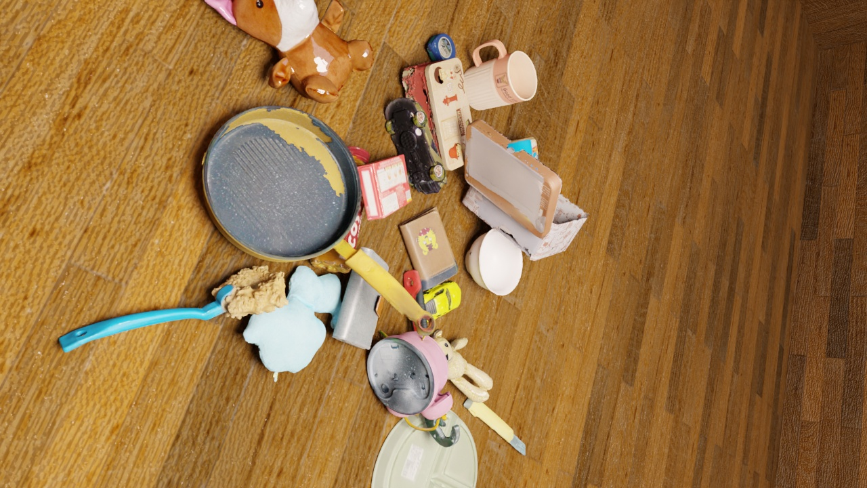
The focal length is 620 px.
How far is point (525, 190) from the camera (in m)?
0.944
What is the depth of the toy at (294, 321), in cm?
81.5
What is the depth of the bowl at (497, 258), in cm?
108.4
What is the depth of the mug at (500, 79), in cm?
108.3
